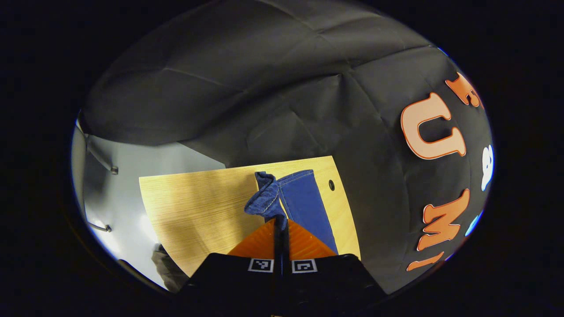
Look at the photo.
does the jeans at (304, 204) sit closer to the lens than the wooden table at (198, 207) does No
